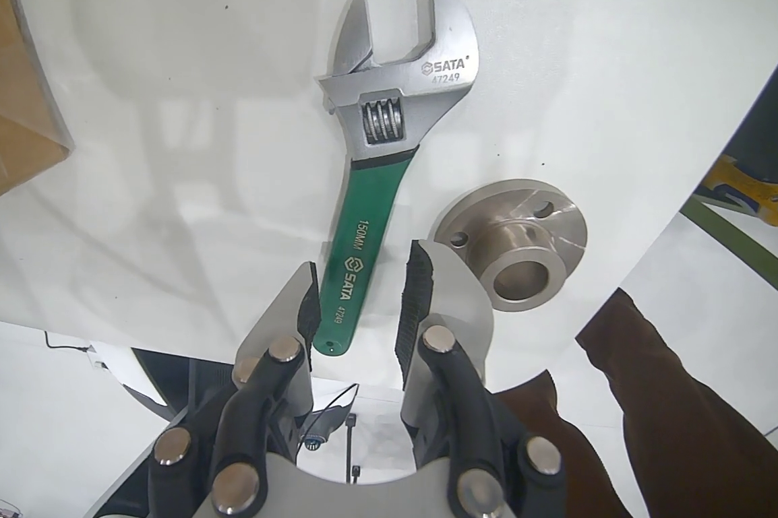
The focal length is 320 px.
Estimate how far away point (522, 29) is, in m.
0.084
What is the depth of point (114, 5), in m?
0.089
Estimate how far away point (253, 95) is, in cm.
10.3
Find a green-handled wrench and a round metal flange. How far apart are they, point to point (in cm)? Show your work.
Green-handled wrench: pixel (387, 105), depth: about 9.1 cm
Round metal flange: pixel (520, 234), depth: about 11.0 cm
Gap in the image plane: about 5.9 cm
Depth gap = 11.0 - 9.1 = 1.9 cm
Distance = sqrt(gap in the image plane^2 + depth gap^2) = sqrt(5.9^2 + 1.9^2) = 6.2 cm
